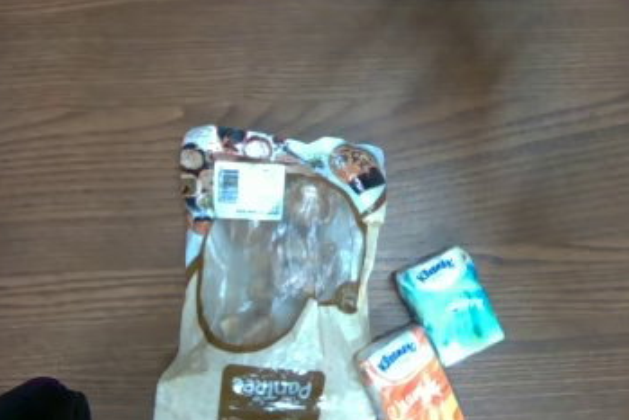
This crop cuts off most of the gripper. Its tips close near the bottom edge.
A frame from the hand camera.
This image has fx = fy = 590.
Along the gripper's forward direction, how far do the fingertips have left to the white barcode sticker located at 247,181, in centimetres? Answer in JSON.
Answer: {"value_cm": 30.5}
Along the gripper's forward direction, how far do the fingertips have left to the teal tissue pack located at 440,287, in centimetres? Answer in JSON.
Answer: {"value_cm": 27.5}
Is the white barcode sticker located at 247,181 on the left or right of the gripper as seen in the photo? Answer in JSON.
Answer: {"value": "left"}
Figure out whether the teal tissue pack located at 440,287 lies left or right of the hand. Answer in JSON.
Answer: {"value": "right"}
